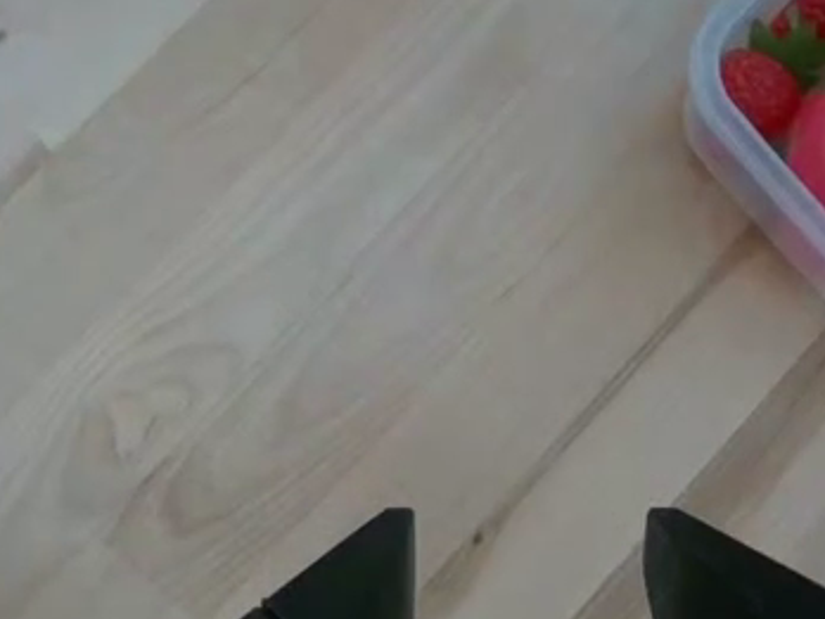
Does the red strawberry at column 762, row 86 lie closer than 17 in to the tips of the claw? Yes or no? Yes
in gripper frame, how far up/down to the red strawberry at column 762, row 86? 2.8 in up
